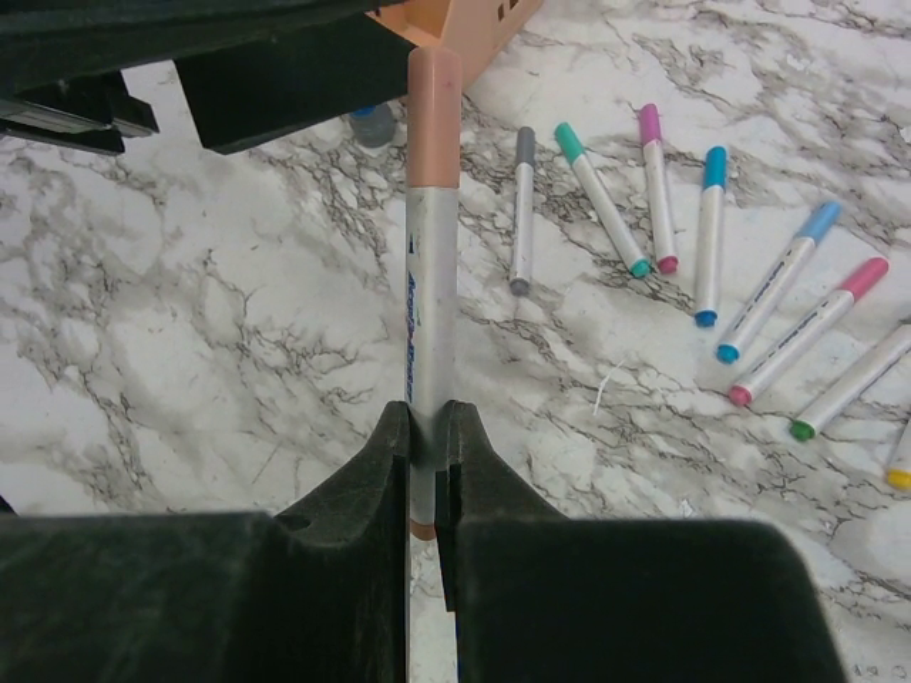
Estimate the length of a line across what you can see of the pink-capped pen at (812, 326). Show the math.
True size: about 12.5 cm
Edge pixels: (732, 402), (885, 259)
Apparent size = sqrt((885 - 732)^2 + (402 - 259)^2) = 209 px
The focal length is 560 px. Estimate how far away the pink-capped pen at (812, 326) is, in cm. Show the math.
Depth = focal length * true size / apparent size = 560 * 12.5 / 209 = 33.5 cm
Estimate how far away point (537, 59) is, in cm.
41.8
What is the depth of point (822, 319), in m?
0.320
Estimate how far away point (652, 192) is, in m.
0.365
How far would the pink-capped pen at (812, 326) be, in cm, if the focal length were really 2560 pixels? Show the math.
Depth = focal length * true size / apparent size = 2560 * 12.5 / 209 = 153.1 cm
